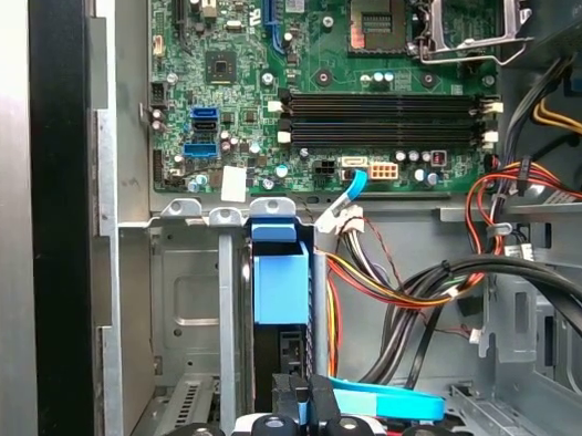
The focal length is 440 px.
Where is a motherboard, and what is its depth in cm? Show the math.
Location: (292, 76)
Edge pixels: (151, 76), (495, 76)
Size in the image = 495 - 151 = 344 px
Actual size ≈ 24.5 cm
Distance = focal length * actual size / size in the image = 440 * 24.5 / 344 = 31.3 cm
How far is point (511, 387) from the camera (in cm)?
30.4
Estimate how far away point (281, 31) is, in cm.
30.8
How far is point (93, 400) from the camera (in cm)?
14.9
